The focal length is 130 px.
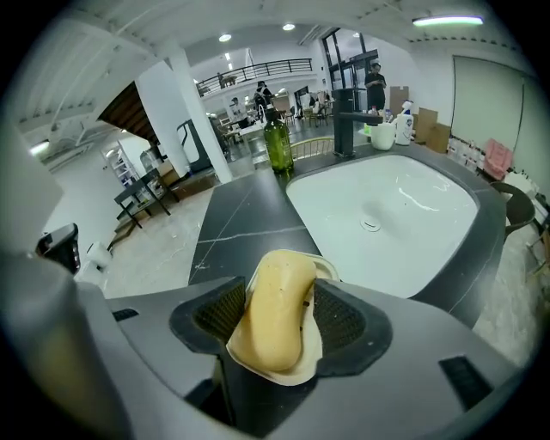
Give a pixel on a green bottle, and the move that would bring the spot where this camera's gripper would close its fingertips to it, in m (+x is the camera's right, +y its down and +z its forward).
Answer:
[278,143], offset (0.010, -0.219, 0.173)

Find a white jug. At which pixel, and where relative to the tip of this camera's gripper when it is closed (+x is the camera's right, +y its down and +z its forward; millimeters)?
(383, 136), offset (333, -291, 186)

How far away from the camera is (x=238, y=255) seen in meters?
0.170

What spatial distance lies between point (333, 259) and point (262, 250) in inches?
3.51

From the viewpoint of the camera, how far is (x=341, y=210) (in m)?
0.193

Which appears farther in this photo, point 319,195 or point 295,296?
point 319,195

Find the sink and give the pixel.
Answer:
(387, 207)

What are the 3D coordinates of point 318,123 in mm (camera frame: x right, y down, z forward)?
(1309, -2866, 3493)

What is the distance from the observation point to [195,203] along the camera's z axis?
2072 mm

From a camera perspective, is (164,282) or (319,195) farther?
(164,282)

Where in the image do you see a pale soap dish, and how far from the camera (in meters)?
[322,268], 0.110 meters

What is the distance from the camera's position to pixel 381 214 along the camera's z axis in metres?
0.165

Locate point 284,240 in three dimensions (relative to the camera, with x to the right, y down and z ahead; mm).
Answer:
(10, 35, 173)

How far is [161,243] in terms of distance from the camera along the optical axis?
1462 mm

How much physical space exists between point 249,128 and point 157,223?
238.5 cm

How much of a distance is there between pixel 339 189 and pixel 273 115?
0.713 feet

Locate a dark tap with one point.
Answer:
(349,120)

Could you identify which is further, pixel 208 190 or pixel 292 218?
pixel 208 190

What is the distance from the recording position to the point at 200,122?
1.647 metres

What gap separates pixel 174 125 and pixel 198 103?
1.050 meters

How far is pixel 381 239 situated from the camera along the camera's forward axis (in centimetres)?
13.9

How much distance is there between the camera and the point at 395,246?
12.6 centimetres
